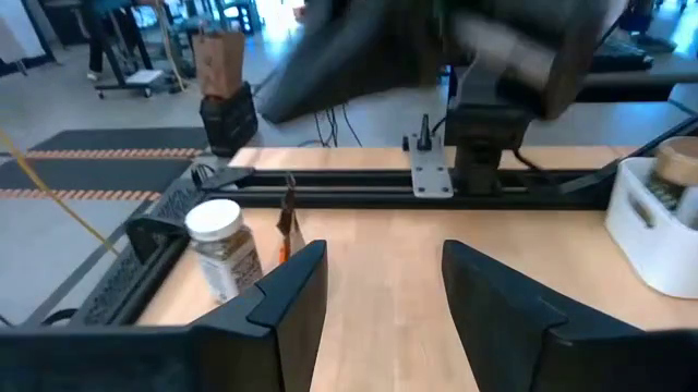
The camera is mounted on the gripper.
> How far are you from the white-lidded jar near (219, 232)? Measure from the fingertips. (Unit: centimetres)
21.9 centimetres
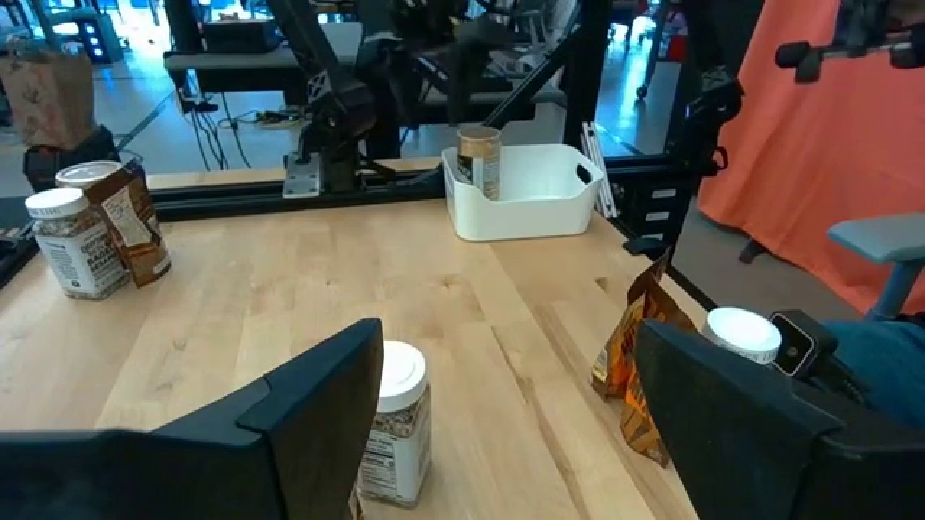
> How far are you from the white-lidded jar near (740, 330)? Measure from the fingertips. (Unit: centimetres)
25.6 centimetres
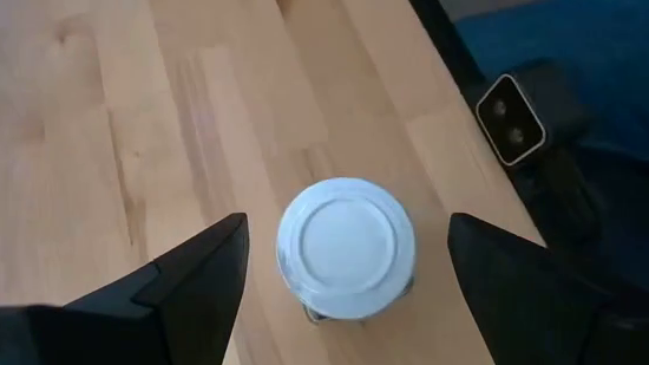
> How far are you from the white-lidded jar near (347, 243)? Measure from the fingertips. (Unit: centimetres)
0.7 centimetres
